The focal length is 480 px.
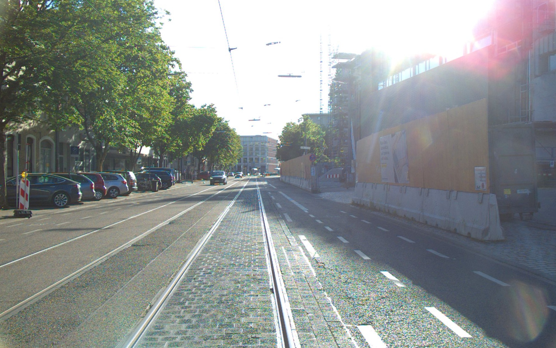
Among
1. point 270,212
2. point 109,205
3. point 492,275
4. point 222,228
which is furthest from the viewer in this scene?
point 109,205

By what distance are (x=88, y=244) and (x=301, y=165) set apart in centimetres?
3889

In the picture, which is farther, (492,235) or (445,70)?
(445,70)

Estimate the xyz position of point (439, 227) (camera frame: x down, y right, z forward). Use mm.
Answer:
(1347, 4312, 12703)

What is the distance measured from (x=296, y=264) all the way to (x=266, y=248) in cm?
168

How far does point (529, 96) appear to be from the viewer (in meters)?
40.0

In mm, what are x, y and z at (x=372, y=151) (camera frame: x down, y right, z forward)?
(-950, 4145, 20936)

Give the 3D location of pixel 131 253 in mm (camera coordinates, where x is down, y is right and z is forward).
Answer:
(1416, -2745, 8975)

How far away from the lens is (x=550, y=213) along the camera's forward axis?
46.3 feet

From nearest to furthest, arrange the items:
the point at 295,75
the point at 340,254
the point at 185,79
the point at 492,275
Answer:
the point at 492,275, the point at 340,254, the point at 295,75, the point at 185,79

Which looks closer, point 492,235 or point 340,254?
point 340,254

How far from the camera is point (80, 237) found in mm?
11334

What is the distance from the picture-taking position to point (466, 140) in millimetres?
11599

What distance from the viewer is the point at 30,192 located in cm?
1726

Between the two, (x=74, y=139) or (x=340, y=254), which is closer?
(x=340, y=254)

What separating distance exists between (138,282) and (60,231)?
6994mm

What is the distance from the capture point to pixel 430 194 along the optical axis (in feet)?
46.1

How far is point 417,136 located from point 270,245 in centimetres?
715

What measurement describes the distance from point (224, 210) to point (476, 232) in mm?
10075

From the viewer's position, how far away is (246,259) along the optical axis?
818cm

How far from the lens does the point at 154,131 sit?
3949 cm

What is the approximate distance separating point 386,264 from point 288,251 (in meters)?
1.98

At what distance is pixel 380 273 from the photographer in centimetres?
717
